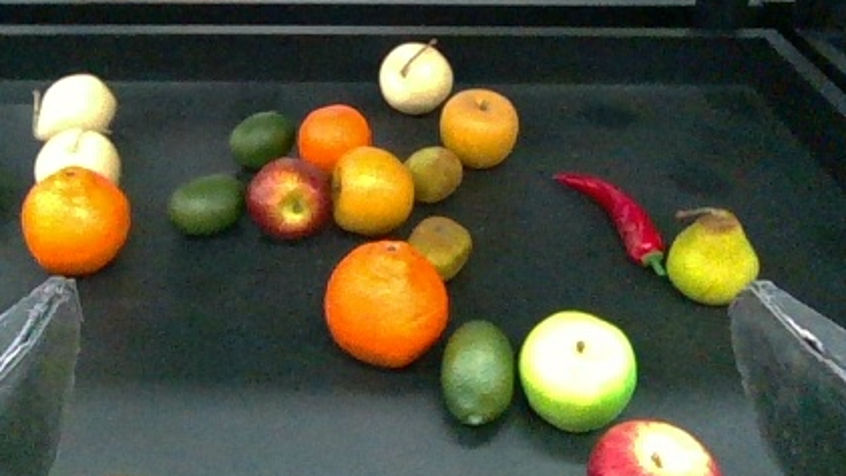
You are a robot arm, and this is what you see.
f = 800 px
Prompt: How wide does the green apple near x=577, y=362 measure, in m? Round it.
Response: 0.08

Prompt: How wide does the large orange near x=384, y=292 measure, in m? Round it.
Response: 0.10

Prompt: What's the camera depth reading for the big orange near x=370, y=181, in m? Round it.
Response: 0.76

